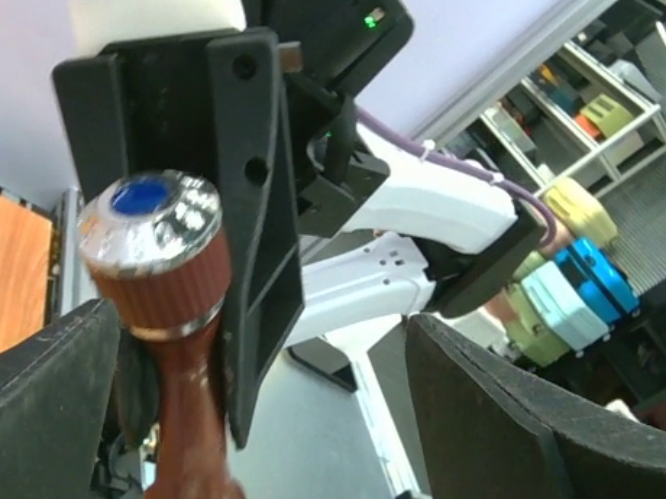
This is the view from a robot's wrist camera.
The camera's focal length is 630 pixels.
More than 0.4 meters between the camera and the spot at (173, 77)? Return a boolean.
false
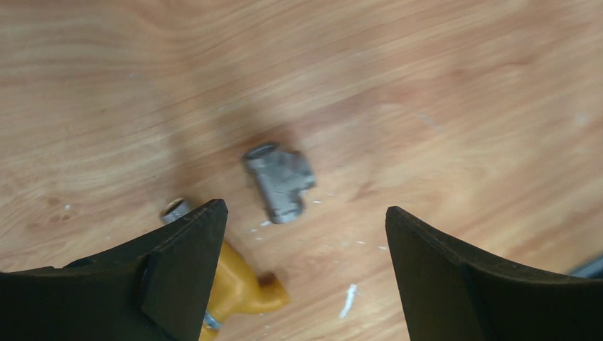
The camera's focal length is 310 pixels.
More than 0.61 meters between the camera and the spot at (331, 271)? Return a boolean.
false
